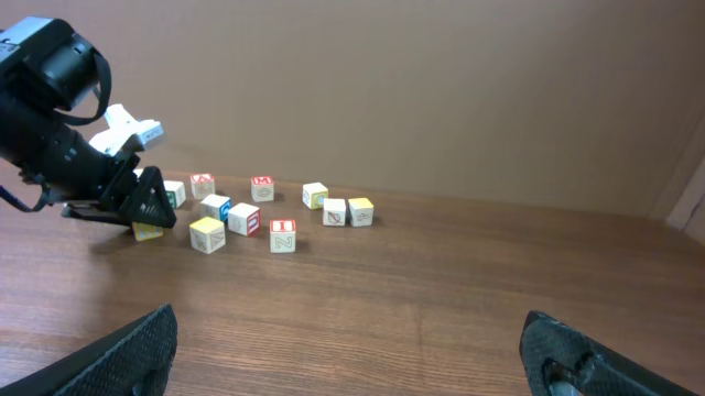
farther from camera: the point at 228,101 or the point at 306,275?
The point at 228,101
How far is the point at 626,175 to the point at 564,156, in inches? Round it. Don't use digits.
Five inches
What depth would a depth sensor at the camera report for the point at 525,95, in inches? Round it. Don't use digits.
Twenty-two inches
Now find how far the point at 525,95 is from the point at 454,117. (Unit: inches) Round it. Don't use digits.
Four inches
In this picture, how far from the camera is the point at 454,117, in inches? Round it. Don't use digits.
Twenty-three inches
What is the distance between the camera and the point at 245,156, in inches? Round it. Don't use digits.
Twenty-five inches
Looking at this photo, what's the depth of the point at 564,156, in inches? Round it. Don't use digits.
Twenty-four inches
